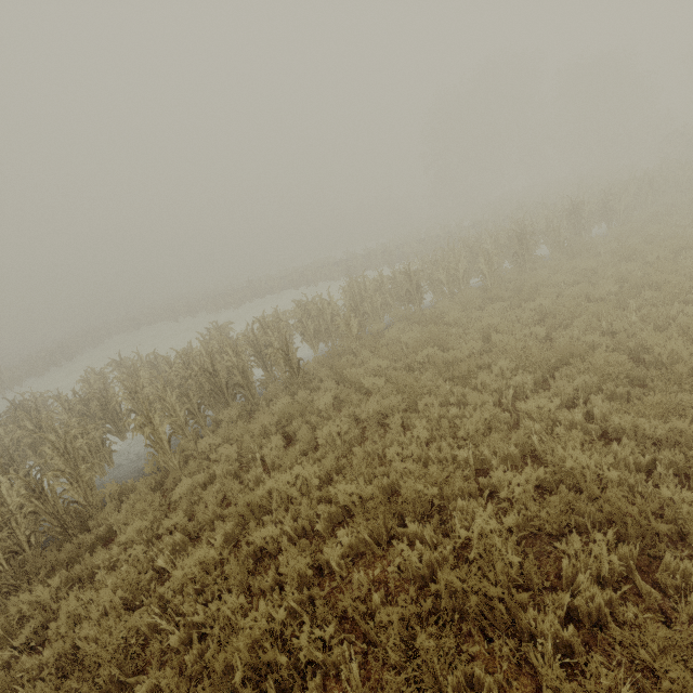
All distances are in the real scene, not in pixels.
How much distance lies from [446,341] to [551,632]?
660cm

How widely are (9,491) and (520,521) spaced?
28.8 ft

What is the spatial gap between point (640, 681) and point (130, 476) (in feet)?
30.3

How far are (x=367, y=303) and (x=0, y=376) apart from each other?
1143 inches

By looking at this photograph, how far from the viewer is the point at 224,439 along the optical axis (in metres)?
7.87

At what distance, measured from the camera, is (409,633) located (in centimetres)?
319

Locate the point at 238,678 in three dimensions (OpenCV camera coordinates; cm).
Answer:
(-94, 289, 302)

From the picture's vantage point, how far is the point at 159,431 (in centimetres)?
700

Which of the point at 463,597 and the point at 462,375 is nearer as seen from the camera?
the point at 463,597

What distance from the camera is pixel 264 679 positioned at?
3.31 metres

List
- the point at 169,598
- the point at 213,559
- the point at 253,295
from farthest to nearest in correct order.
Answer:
the point at 253,295
the point at 213,559
the point at 169,598

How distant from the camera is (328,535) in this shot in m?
4.74

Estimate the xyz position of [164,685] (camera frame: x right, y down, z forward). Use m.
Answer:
(-1.75, 3.26, 3.33)

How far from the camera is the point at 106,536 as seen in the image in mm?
6160

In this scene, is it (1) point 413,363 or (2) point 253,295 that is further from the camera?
(2) point 253,295

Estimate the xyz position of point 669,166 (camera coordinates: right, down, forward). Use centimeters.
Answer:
(1740, -971, 1866)

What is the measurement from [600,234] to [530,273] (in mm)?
7084

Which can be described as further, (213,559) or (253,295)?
(253,295)

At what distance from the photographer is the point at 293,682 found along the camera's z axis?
334cm

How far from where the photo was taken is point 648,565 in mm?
3352

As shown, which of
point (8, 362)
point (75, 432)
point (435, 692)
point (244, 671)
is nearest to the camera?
point (435, 692)

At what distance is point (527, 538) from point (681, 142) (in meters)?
34.1
